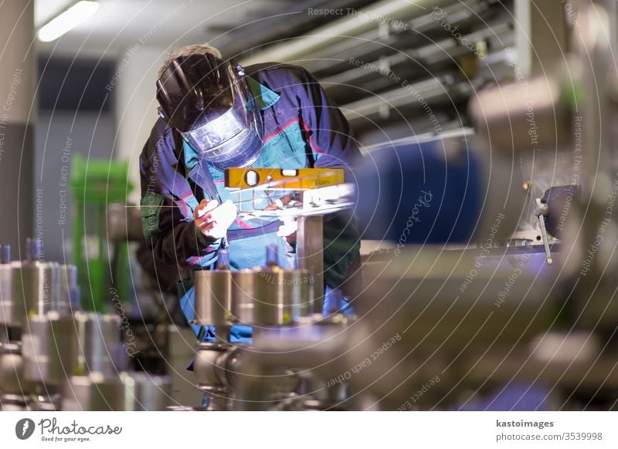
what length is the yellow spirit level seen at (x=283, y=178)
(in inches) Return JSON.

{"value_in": 12.4}

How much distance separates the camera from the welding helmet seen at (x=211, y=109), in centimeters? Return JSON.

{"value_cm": 290.5}

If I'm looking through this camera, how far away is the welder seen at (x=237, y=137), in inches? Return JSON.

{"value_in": 116.0}

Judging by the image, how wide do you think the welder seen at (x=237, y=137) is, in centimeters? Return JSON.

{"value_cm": 58.5}

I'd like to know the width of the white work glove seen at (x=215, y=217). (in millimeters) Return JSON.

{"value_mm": 118}

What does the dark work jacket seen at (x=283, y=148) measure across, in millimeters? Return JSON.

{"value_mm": 621}

